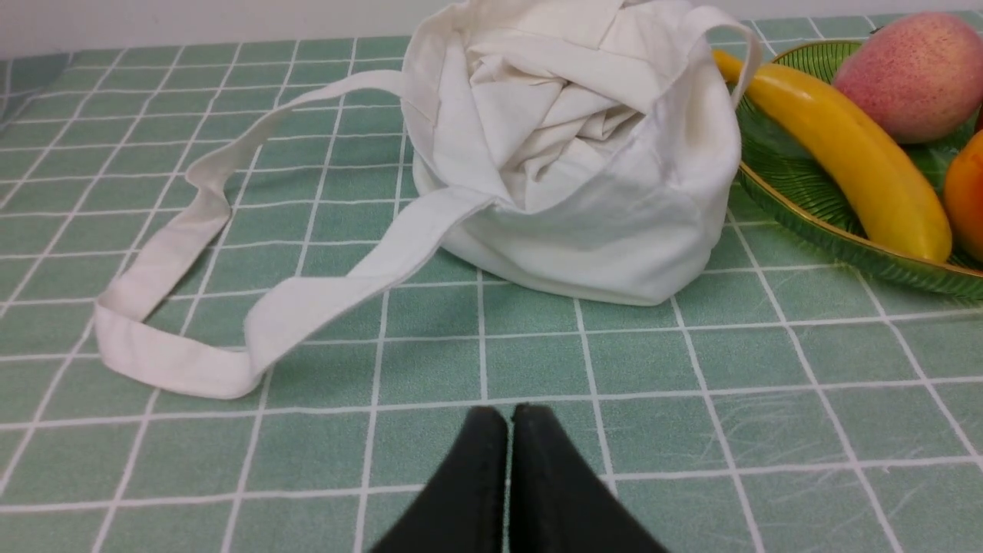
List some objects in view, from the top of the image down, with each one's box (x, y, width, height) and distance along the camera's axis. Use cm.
1. white cloth bag: [94, 0, 668, 399]; 43.2 cm
2. pink peach: [832, 12, 151, 132]; 38.9 cm
3. green plate: [736, 41, 247, 259]; 42.0 cm
4. yellow banana: [713, 50, 240, 213]; 32.9 cm

